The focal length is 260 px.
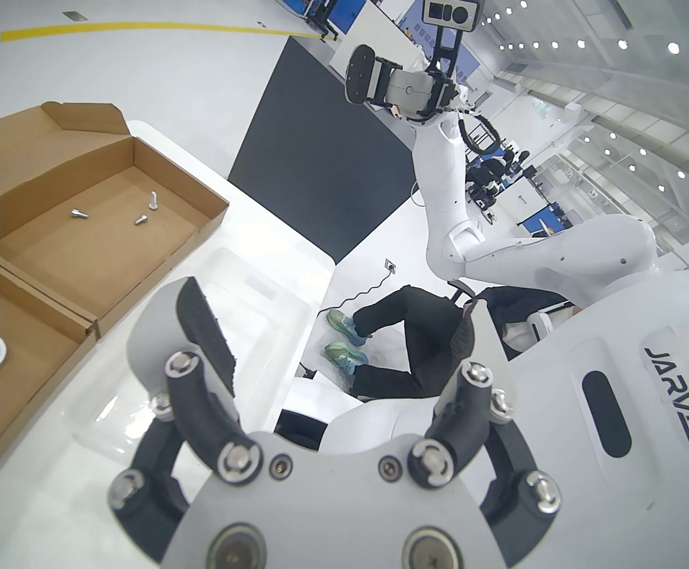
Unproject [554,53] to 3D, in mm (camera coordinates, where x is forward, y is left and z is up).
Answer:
(5123, -4904, 5284)

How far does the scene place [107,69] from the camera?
4.882 feet

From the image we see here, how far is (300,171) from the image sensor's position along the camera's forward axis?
1.205 meters

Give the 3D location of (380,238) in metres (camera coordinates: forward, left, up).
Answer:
(2.518, -0.434, 0.490)

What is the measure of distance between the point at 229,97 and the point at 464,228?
2477mm

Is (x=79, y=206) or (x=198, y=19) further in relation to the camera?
(x=198, y=19)

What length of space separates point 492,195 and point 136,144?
5720mm

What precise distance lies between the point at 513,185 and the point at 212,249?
6.886 metres

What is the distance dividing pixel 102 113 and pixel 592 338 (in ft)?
2.698

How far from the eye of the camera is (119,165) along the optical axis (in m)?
0.471

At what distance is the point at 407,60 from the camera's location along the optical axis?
883 mm

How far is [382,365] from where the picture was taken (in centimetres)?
162.1

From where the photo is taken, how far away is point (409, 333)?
129.5 cm

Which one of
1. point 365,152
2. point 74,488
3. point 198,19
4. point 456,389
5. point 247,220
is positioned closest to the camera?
point 456,389

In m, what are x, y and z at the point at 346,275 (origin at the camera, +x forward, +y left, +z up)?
(1.938, -0.083, 0.102)

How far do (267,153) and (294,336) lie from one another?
1.038 meters

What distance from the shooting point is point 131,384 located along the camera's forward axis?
34.4 cm

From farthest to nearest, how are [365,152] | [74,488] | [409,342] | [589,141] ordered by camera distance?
[589,141], [409,342], [365,152], [74,488]

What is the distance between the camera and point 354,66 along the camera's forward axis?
11.04 inches

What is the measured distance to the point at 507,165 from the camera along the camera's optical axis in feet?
14.676

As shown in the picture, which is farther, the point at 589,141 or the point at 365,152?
the point at 589,141

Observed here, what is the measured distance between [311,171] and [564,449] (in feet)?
4.076
